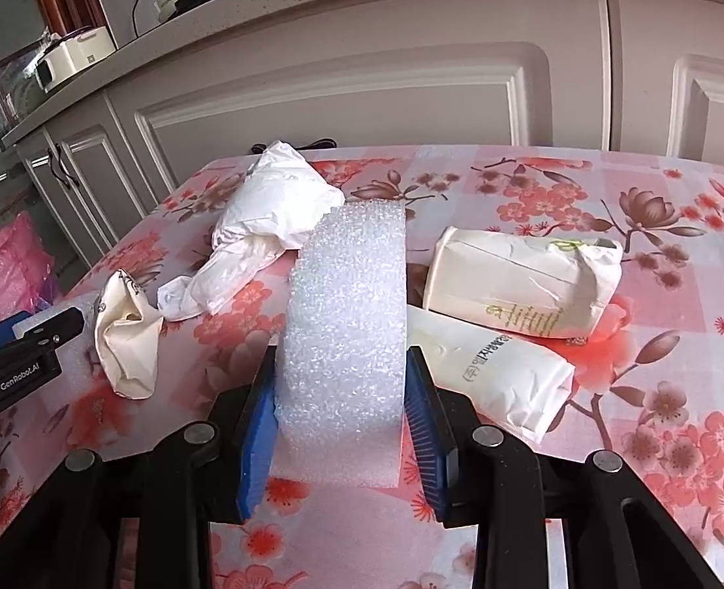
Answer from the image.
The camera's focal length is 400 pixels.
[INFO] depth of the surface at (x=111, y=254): 380 millimeters
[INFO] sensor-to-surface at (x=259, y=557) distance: 141 millimeters
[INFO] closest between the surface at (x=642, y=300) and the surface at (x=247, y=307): the surface at (x=642, y=300)
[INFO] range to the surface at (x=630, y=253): 212 millimeters
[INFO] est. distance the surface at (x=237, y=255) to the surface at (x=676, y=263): 285 millimeters
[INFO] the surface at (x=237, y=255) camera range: 257 millimeters
